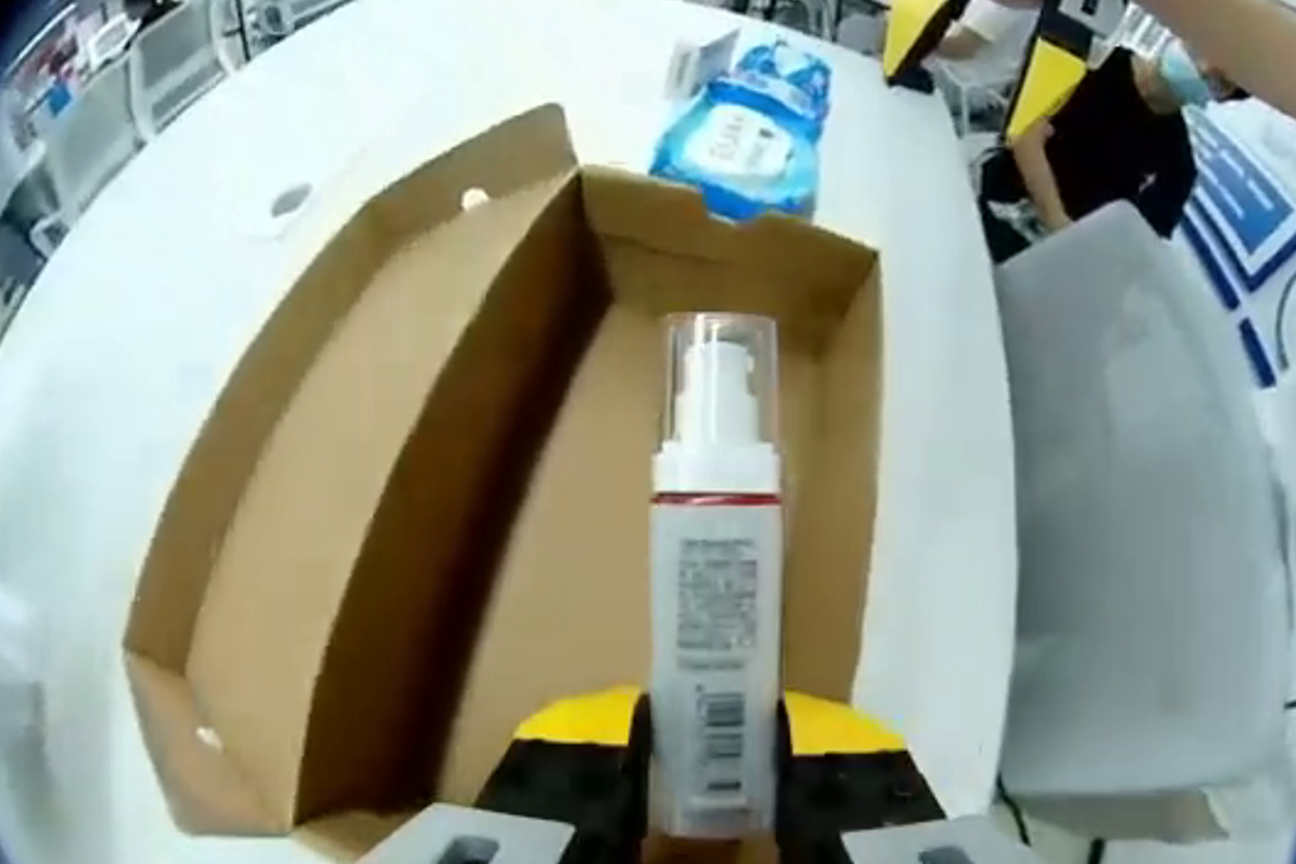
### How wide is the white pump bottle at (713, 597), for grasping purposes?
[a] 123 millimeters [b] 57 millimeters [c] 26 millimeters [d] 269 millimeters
c

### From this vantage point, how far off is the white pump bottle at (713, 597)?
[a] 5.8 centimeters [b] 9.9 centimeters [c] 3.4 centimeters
b

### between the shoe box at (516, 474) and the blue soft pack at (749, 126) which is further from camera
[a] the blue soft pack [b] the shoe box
a

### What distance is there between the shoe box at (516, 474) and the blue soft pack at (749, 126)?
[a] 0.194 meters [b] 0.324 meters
b

